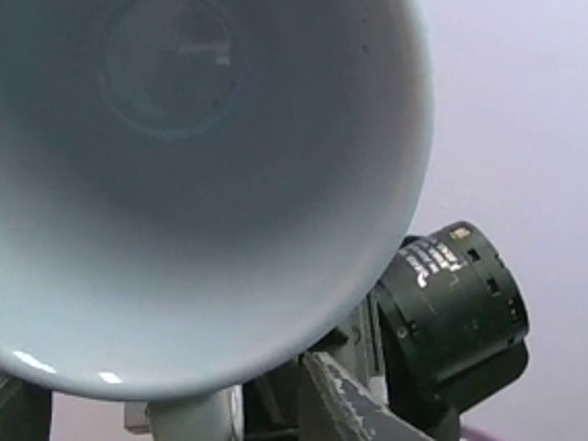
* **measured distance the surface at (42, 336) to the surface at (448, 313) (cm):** 22.8
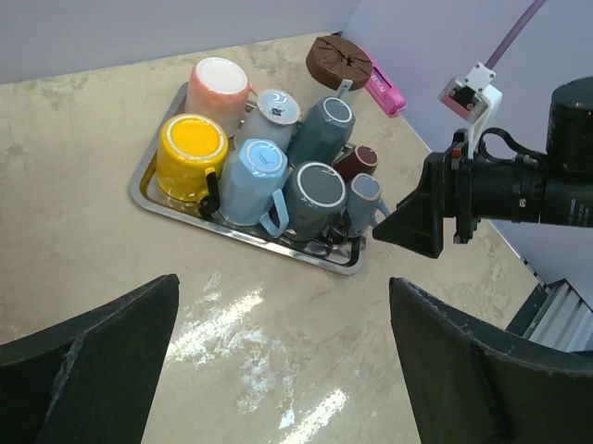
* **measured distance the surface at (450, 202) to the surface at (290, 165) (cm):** 31.6
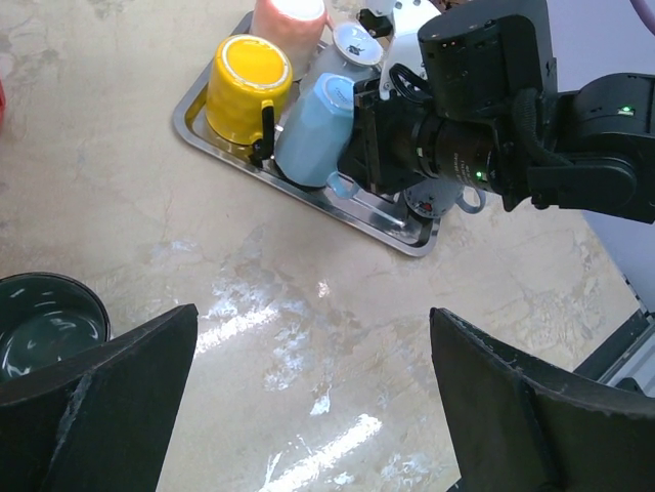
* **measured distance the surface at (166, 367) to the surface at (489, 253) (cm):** 51.3
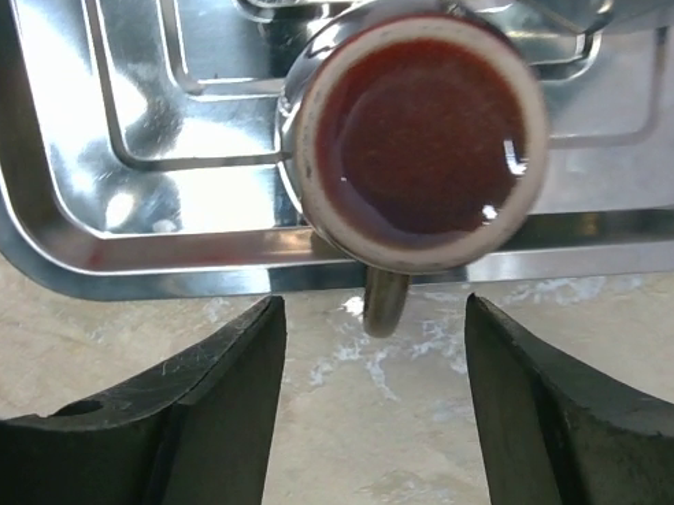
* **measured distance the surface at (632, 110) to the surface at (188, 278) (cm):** 15.4
